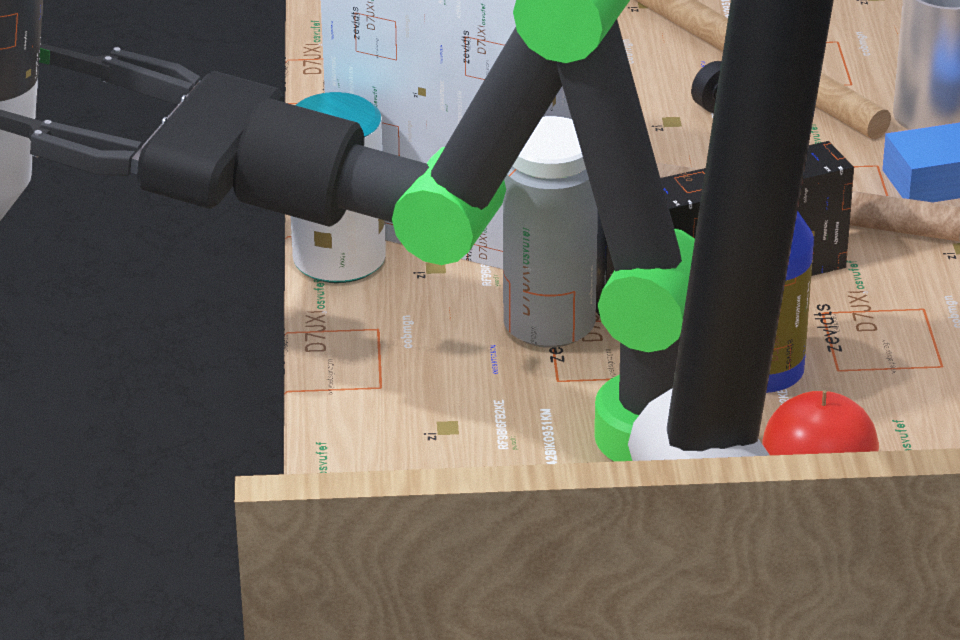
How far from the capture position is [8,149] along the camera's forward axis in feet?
6.190

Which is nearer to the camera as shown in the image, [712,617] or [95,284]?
[712,617]

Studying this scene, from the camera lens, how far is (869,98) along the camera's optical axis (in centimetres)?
220.8

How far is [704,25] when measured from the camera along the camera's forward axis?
2266 millimetres

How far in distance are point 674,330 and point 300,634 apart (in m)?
0.430

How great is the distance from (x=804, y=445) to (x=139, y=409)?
1380mm

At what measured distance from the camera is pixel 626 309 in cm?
176.0

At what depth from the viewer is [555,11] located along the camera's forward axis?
166.1 centimetres

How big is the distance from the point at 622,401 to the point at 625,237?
13.0 cm

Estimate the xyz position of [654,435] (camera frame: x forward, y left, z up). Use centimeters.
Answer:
(155.9, -9.6, -6.3)

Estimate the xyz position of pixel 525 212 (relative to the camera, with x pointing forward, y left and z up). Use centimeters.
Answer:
(187.3, -3.0, 7.1)

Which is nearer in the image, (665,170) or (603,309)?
(603,309)

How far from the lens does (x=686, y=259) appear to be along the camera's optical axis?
1769mm

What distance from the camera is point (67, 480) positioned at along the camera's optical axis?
114.74 inches

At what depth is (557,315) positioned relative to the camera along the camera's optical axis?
6.281 ft

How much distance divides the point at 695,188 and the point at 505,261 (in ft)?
0.467

